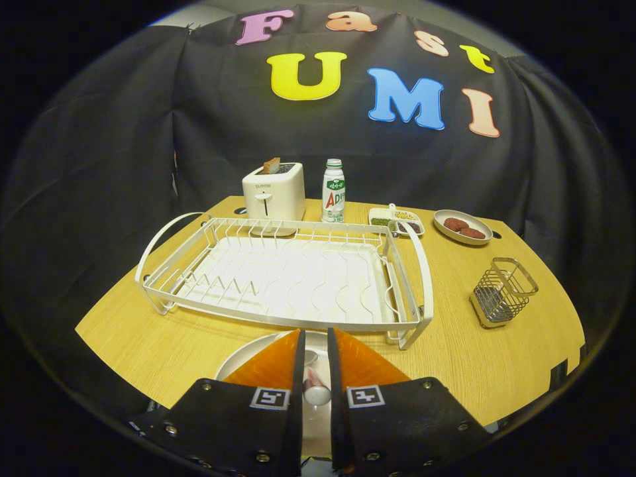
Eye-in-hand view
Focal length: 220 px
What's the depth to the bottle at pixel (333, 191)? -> Maybe 0.498 meters.
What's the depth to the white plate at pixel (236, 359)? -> Maybe 0.200 meters.
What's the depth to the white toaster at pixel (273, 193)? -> Maybe 0.458 meters.
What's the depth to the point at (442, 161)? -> Maybe 0.751 meters.
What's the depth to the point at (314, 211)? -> Maybe 0.655 meters.
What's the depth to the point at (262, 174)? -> Maybe 0.508 meters.
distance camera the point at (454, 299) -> Depth: 0.319 meters.
